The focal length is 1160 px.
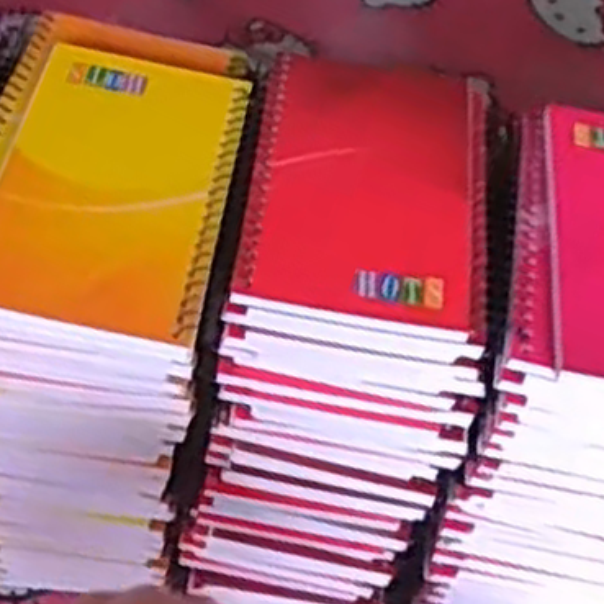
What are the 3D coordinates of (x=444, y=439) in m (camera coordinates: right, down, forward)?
(0.053, 0.051, 0.449)

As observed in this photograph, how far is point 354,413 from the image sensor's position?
1.459ft

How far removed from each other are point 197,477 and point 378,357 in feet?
0.40

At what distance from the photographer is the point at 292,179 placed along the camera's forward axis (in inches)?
16.97

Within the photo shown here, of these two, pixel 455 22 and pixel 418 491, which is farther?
pixel 455 22

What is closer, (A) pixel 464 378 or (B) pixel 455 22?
(A) pixel 464 378

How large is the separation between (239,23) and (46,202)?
0.54 metres

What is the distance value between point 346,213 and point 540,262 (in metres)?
0.07

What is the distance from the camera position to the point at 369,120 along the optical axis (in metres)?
0.46

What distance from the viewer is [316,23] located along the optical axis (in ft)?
3.00

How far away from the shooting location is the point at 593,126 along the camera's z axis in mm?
471

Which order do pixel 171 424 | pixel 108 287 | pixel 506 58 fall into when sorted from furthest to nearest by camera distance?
pixel 506 58, pixel 171 424, pixel 108 287

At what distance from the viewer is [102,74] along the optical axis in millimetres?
443

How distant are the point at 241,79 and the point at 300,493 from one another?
172 mm

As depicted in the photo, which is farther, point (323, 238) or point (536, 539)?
point (536, 539)

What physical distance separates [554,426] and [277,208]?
124mm

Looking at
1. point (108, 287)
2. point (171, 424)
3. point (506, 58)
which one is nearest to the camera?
point (108, 287)

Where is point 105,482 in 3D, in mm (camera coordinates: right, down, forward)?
(-86, 78, 513)

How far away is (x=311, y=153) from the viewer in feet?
1.45

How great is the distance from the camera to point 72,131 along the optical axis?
0.43 meters

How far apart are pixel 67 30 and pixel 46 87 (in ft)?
0.13

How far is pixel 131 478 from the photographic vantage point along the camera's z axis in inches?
19.57

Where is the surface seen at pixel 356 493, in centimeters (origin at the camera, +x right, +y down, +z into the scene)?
(2.1, 7.7, 48.3)
